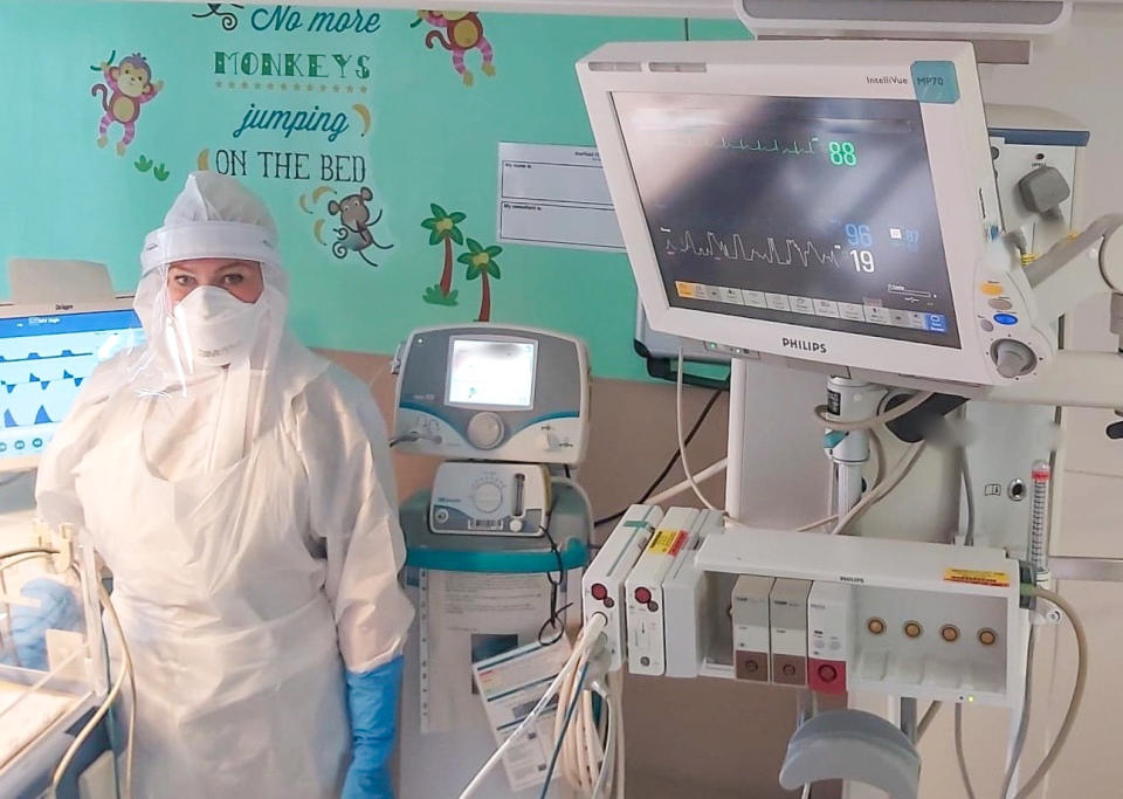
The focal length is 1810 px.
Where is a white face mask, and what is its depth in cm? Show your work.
Location: (215, 326)
Edge pixels: (174, 323), (256, 329)
Apparent span = √((256 - 174)² + (329 - 323)²) = 82 px
Physical span ≈ 12.4 cm
Distance from the camera = focal length · physical span / apparent span = 1810 · 12.4 / 82 = 273.7 cm
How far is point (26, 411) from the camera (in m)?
3.027
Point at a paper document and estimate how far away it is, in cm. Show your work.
Location: (472, 635)
Edge pixels: (421, 731), (509, 574)
Apparent span = √((509 - 421)² + (731 - 574)²) = 180 px
Physical span ≈ 29.2 cm
Distance from the camera = focal length · physical span / apparent span = 1810 · 29.2 / 180 = 293.6 cm
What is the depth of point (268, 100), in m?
3.302
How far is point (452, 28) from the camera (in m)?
3.139
